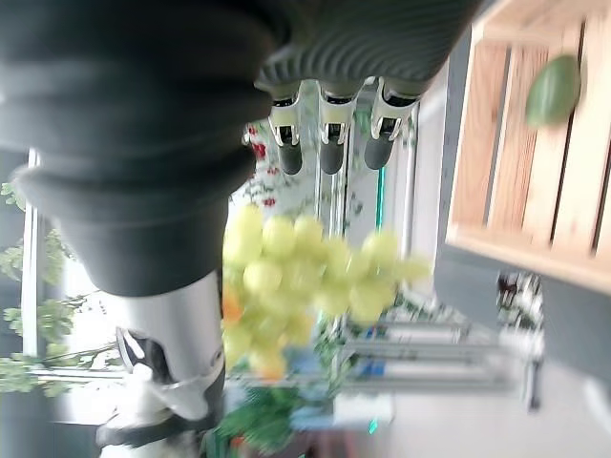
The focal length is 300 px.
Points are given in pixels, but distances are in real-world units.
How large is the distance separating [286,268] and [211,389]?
0.274 feet

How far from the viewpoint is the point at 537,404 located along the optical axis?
1.11m

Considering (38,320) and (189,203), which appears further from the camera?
(38,320)

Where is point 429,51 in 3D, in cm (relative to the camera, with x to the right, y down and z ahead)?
(3.5, -4.9, 7.6)

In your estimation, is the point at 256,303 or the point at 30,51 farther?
the point at 256,303

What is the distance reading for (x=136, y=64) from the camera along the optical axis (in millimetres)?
43

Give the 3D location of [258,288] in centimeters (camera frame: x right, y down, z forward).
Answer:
(-1.8, 2.4, 16.3)

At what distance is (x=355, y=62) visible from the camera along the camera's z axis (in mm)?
78

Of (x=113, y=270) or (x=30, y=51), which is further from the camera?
(x=113, y=270)

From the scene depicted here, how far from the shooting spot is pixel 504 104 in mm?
365

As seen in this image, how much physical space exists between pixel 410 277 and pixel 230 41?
0.16m

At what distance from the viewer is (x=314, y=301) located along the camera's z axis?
0.550 ft

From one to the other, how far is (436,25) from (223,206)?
6.4 cm

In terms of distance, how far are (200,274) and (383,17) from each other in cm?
7.0

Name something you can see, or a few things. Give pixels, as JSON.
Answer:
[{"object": "green fruit", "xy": [554, 88]}]

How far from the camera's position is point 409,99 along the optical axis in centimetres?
12.2

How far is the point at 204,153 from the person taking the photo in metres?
0.06

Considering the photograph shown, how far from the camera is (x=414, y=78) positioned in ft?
0.29
